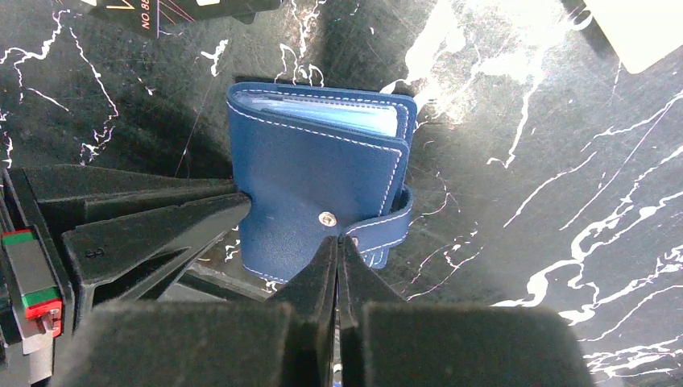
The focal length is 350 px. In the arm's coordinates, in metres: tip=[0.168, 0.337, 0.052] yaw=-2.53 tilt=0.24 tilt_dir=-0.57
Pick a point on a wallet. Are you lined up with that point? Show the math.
Wallet: pixel (320, 139)
Going straight down, the gripper lands at: (340, 217)
Offset right in the image: about -0.008 m
Offset up in the image: about 0.039 m
Image right, in the arm's axes = (cos(yaw), sin(yaw)) = (cos(-2.53), sin(-2.53)) = (-0.819, -0.574)
Image up, in the arm's axes = (-sin(yaw), cos(yaw)) = (0.574, -0.819)
Move = offset right * image right + offset up * image up = -0.008 * (-0.819, -0.574) + 0.039 * (0.574, -0.819) = (0.029, -0.027) m
Goal = tip + move = (0.168, 0.337) + (0.029, -0.027) = (0.197, 0.310) m
Distance to move = sqrt(0.029^2 + (-0.027)^2) = 0.040 m
Lined up (within 0.02 m)? 0.040 >= 0.02, so no
